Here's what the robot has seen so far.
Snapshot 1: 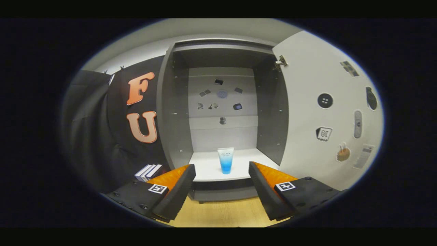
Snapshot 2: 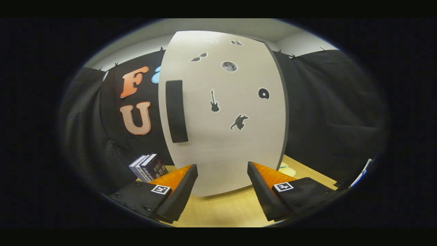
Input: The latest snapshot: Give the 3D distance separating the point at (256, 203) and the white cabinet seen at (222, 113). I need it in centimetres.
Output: 44.4 cm
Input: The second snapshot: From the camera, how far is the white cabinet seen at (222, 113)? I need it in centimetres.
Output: 27.1 cm
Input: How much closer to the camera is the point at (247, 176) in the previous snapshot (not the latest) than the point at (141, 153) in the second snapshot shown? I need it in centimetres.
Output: 34.0 cm
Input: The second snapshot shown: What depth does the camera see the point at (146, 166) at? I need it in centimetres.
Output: 36.7 cm
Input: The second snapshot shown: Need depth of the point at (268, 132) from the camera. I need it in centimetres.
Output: 33.4 cm
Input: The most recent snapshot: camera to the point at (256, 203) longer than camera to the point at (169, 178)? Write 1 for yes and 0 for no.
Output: 1
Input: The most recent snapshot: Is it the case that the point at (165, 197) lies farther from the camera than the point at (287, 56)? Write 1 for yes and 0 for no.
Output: 0
